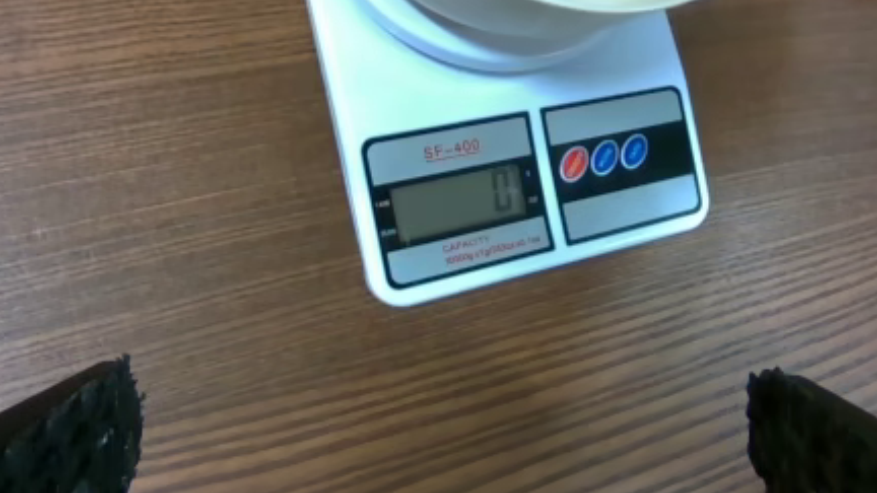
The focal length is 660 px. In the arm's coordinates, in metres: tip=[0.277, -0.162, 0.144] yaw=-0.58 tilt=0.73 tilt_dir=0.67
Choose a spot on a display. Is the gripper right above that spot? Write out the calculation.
Display: pixel (474, 199)
Spot straight below the gripper: (340, 354)
Gap right in the picture ≈ 0.045 m
Gap up in the picture ≈ 0.057 m
Picture right, in the arm's axes = (cos(yaw), sin(yaw)) = (cos(-0.58), sin(-0.58)) = (0.836, -0.548)
Picture up, in the arm's axes = (-sin(yaw), cos(yaw)) = (0.548, 0.836)
Move = gap right * picture right + gap up * picture up = 0.045 * (0.836, -0.548) + 0.057 * (0.548, 0.836) = (0.069, 0.023) m
New position = tip + move = (0.277, -0.162) + (0.069, 0.023) = (0.346, -0.139) m
Distance to move = sqrt(0.069^2 + 0.023^2) = 0.073 m
Lined up (within 0.02 m)? 0.073 >= 0.02, so no
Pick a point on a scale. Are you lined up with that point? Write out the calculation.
Scale: pixel (524, 157)
Spot straight below the gripper: (340, 354)
Gap right in the picture ≈ 0.066 m
Gap up in the picture ≈ 0.075 m
Picture right, in the arm's axes = (cos(yaw), sin(yaw)) = (cos(-0.58), sin(-0.58)) = (0.836, -0.548)
Picture up, in the arm's axes = (-sin(yaw), cos(yaw)) = (0.548, 0.836)
Move = gap right * picture right + gap up * picture up = 0.066 * (0.836, -0.548) + 0.075 * (0.548, 0.836) = (0.096, 0.027) m
New position = tip + move = (0.277, -0.162) + (0.096, 0.027) = (0.373, -0.135) m
Distance to move = sqrt(0.096^2 + 0.027^2) = 0.100 m
Lined up (within 0.02 m)? 0.100 >= 0.02, so no
